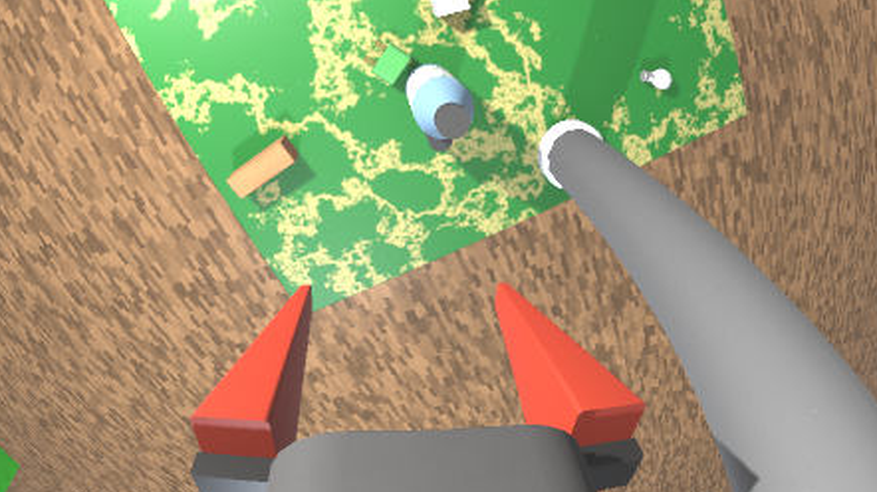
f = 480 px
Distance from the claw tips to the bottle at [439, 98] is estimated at 12.1 inches.
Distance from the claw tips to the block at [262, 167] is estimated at 17.6 inches.
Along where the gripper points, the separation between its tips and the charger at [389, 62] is 16.8 inches.
